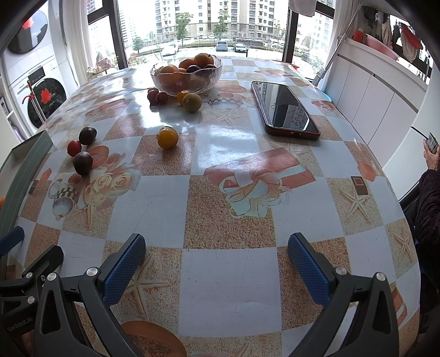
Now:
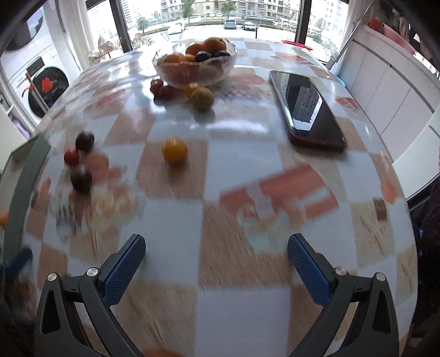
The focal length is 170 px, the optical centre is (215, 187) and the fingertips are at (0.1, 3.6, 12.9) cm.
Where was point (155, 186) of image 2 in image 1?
[149, 167]
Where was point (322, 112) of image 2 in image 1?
[297, 110]
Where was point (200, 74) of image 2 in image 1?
[191, 84]
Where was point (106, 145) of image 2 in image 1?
[106, 140]
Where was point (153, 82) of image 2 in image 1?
[150, 91]
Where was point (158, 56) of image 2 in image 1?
[155, 68]
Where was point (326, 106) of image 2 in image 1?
[302, 106]
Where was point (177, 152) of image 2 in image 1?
[170, 138]
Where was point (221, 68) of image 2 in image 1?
[208, 79]
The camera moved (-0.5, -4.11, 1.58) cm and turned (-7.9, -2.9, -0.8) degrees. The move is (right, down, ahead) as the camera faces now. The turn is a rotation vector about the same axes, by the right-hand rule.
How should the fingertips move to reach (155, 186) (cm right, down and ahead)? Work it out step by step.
In image 1: (149, 167)
Lens distortion: small
Without the rotation = (149, 167) rotated by (7.9, 2.9, 0.8) degrees = (158, 142)
Shift in y = 142 - 186 = -44 px
Pixels from centre = 142 - 187 = -45 px
Depth = (focal length * move down - pixels from centre * move ahead) / shift = (170 * (-4.11) - (-45) * 1.58) / (-44) = (-698.7 - (-71.1)) / (-44) = -627.6 / (-44) = 14.3 cm
Right of the camera: about -5.3 cm
Down from the camera: about -0.1 cm
From the fingertips = (right, down, depth) - fingertips = (-5.3, -0.1, 14.3) - (0.1, 3.6, 12.9) = (-5.4, -3.7, 1.4) cm
Would closing now pinch that exact spot? no
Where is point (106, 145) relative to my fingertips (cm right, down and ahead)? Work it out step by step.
In image 1: (106, 140)
Lens distortion: too large to triangulate
Depth: about 16.6 cm
Right of the camera: about -13.0 cm
Down from the camera: about -5.1 cm
From the fingertips = (right, down, depth) - fingertips = (-13.0, -5.1, 16.6) - (0.1, 3.6, 12.9) = (-13.1, -8.7, 3.7) cm
Would closing now pinch that exact spot? no
